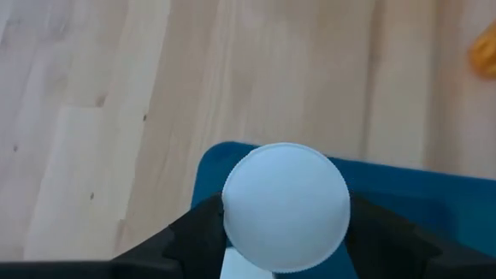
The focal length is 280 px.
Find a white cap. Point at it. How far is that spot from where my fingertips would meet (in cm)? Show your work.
Where the fingertips would meet: pixel (286, 205), depth ≈ 11.0 cm
White cap: pixel (286, 193), depth ≈ 9.6 cm
Forward = object depth − fingertip depth = 9.6 − 11.0 = -1.4 cm
Right of the fingertips ≈ -0.1 cm
Down from the fingertips ≈ -0.6 cm
Total distance = √(forward² + right² + down²) = √((-1.4)² + (-0.1)² + (-0.6)²) = 1.5 cm
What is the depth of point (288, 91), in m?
0.239
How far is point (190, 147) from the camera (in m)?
0.241
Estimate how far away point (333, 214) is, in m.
0.094
